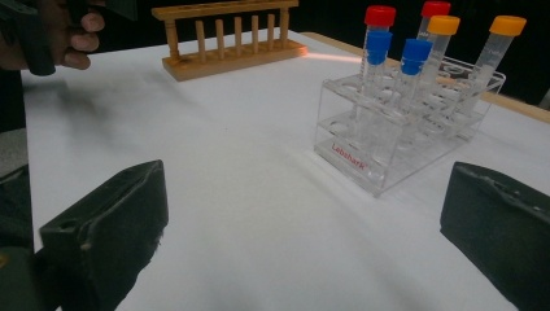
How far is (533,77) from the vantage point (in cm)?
169.5

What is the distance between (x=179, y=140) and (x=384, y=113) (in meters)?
0.20

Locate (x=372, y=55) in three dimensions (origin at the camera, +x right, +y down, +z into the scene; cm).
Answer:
(6.9, -7.0, 19.6)

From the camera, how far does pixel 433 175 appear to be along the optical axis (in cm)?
25.4

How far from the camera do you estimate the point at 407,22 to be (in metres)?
1.38

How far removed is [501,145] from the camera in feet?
0.97

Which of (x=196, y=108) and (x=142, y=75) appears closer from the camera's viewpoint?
(x=196, y=108)

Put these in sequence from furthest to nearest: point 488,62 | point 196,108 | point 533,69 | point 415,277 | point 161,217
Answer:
1. point 533,69
2. point 196,108
3. point 488,62
4. point 415,277
5. point 161,217

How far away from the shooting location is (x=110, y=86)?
387mm

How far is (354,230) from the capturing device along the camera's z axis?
20.3cm

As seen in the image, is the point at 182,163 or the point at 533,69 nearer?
the point at 182,163

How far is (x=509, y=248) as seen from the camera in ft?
0.22

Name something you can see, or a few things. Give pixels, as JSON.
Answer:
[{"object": "clear plastic tube rack", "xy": [391, 138]}]

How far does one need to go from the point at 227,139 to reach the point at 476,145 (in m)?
0.26

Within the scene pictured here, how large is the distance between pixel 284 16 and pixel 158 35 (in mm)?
795

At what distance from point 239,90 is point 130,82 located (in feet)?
0.52

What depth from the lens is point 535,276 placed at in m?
0.06

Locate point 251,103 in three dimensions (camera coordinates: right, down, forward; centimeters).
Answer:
(-3.0, -6.6, 35.6)
